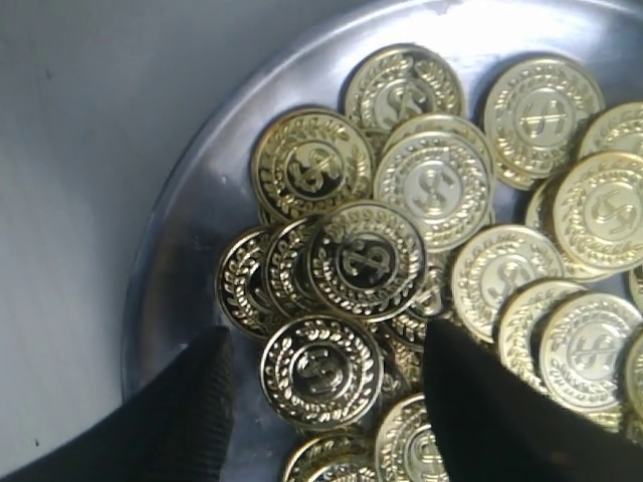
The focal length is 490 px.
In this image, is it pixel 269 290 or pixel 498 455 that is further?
pixel 269 290

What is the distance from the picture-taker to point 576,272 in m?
0.146

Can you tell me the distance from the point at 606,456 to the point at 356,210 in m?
0.086

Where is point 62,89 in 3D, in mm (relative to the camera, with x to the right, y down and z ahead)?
(-75, -38, 146)

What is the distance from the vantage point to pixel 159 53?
0.481 feet

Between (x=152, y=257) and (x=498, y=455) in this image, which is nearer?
(x=498, y=455)

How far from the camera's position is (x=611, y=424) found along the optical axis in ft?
0.474

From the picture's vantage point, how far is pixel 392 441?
13.9 centimetres

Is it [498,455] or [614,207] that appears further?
[614,207]

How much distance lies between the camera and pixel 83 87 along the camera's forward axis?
0.146 meters

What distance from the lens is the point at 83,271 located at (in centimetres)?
14.5

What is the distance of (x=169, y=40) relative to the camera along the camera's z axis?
147 millimetres

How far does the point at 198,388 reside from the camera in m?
0.091

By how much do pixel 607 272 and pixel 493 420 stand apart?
0.089 m

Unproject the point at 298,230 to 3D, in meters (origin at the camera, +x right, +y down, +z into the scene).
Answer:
(-0.006, 0.002, 0.140)

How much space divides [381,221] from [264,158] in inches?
1.48

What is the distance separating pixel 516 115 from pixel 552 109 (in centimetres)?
1.0

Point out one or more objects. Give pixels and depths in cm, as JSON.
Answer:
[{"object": "silver plate", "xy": [192, 232], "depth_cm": 13.9}]
